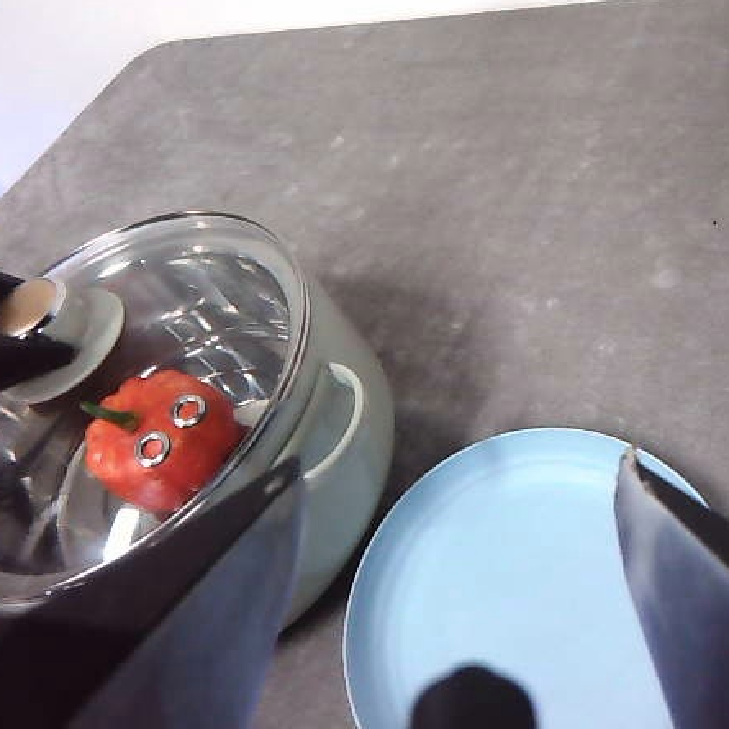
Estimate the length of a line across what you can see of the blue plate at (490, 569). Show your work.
Physical span ≈ 12.6 cm
Edge pixels: (507, 433), (507, 677)
Span in the image = 677 - 433 = 244 px
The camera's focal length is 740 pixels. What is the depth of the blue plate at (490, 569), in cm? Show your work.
Depth = focal length · physical span / span in the image = 740 · 12.6 / 244 = 38.2 cm
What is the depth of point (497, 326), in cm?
50.5
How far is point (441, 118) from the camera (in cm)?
67.2
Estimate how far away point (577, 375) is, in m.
0.46
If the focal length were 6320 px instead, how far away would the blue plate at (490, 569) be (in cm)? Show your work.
Depth = focal length · physical span / span in the image = 6320 · 12.6 / 244 = 326.4 cm
